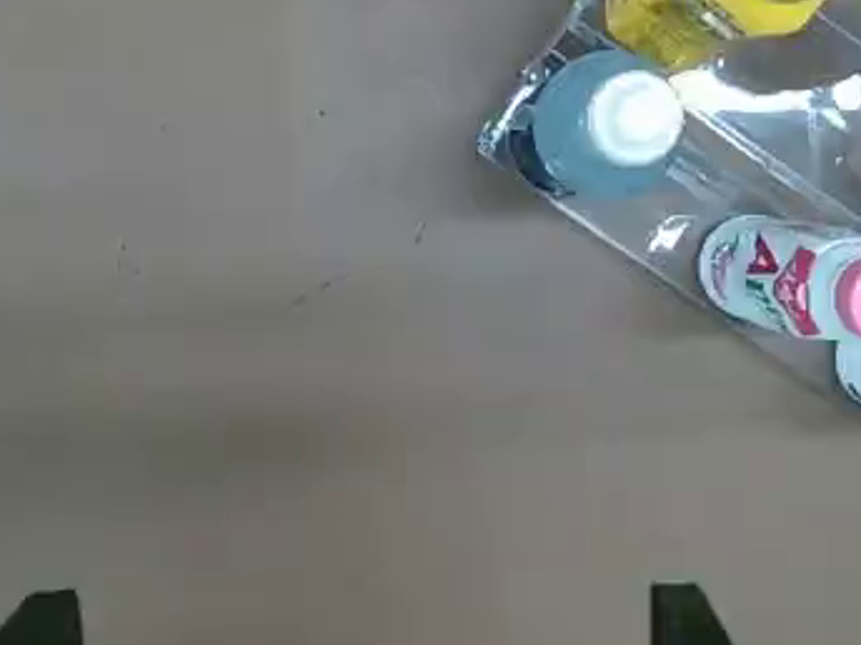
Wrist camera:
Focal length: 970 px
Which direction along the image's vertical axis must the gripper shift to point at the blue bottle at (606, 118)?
up
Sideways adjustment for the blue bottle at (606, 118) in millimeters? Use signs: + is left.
-82
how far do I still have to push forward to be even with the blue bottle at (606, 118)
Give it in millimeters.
263
